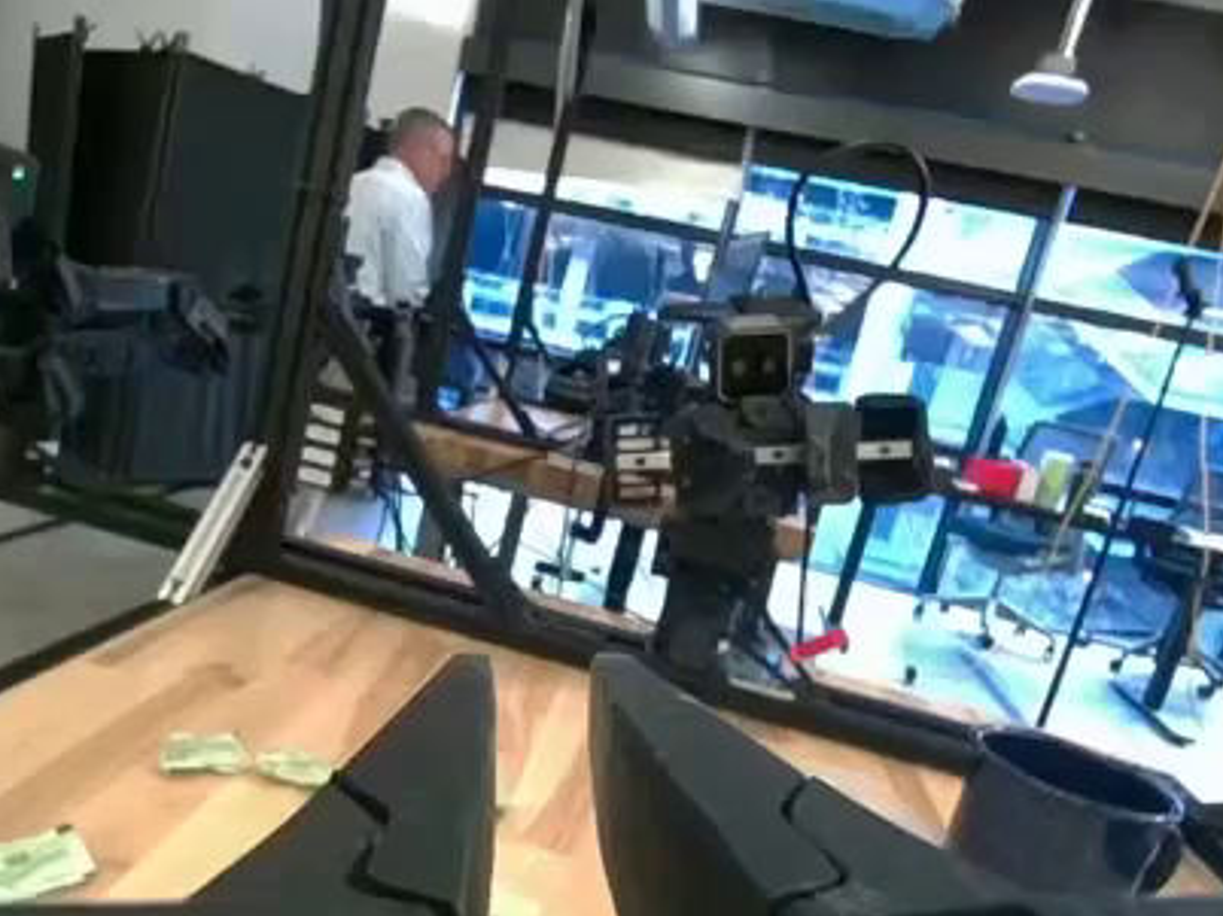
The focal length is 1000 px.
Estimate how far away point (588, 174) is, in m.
4.05
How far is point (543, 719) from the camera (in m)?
0.66
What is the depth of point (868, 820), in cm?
6.9
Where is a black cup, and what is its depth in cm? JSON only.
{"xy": [1066, 823], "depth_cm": 48.1}
